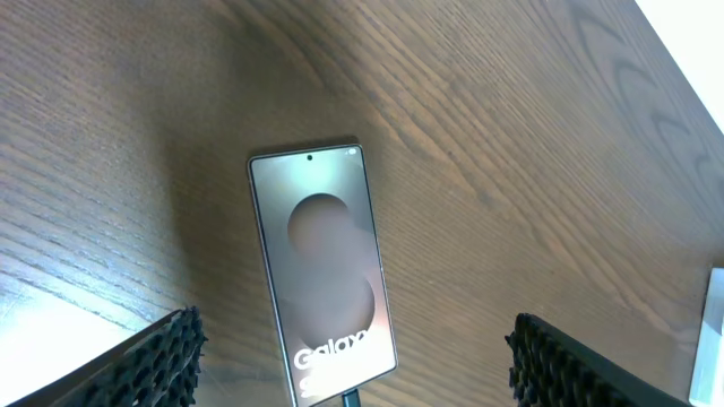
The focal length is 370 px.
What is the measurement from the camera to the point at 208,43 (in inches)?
8.38

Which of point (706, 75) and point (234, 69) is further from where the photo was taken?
point (706, 75)

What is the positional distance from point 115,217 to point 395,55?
21.2 cm

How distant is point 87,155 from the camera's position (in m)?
0.184

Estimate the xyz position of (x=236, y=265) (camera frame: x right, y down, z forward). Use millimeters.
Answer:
(-76, 36, 219)

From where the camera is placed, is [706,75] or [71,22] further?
[706,75]

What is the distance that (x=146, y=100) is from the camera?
7.76 inches

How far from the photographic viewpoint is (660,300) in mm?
482

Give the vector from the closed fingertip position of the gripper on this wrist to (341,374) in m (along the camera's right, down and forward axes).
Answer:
(-0.015, 0.078, 0.145)

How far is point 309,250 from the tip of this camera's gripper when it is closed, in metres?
0.140

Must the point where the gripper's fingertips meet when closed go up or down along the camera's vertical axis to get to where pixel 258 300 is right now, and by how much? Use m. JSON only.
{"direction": "down", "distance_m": 0.025}

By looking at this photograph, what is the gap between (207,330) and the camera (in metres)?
0.211

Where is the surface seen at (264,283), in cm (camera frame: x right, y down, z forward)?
(-6.2, 4.9, 22.7)

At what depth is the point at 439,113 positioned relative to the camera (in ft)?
0.977

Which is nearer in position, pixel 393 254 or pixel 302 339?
pixel 302 339

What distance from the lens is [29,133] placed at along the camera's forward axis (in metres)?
0.174

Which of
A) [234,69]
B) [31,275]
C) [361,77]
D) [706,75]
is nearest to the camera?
[31,275]

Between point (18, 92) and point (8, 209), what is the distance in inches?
2.19

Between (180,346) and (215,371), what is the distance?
15.1 centimetres

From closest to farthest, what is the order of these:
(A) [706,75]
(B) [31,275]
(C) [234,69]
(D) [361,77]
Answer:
(B) [31,275], (C) [234,69], (D) [361,77], (A) [706,75]

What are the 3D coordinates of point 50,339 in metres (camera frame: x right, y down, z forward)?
(-0.152, 0.066, 0.176)

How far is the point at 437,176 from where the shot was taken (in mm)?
296

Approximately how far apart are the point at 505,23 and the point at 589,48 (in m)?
0.141

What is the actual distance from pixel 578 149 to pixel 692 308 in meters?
0.354

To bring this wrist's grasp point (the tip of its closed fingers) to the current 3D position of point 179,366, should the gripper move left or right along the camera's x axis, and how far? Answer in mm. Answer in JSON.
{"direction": "left", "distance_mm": 41}

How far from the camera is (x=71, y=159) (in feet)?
0.595

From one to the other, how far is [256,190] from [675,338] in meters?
0.604
